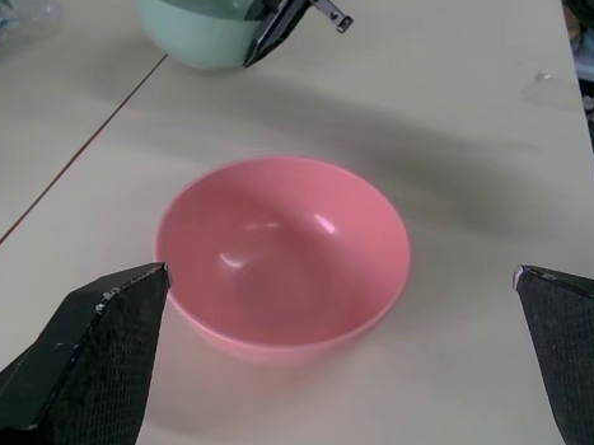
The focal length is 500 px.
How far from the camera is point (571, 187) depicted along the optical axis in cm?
37.0

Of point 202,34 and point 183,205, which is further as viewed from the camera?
point 202,34

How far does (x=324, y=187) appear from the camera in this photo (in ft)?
0.955

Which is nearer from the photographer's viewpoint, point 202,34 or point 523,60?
point 202,34

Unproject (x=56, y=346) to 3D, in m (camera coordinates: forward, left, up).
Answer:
(0.065, 0.032, -0.016)

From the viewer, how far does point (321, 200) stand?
29.4 centimetres

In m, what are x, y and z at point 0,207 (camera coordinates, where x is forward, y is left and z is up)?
(0.308, 0.184, 0.009)

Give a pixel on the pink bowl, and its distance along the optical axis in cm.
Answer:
[283, 254], 29.2 cm

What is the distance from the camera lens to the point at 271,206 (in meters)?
0.296

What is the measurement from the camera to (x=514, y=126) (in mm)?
417

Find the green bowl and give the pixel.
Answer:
[191, 15]

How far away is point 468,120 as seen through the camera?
0.416m

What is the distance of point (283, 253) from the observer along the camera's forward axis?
29.3 centimetres

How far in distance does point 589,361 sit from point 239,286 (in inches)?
8.42

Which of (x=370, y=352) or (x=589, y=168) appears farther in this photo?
(x=589, y=168)

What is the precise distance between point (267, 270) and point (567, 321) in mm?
214

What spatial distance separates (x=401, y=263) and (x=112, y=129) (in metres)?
0.239

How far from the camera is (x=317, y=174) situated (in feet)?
0.951

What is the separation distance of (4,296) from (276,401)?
156 millimetres
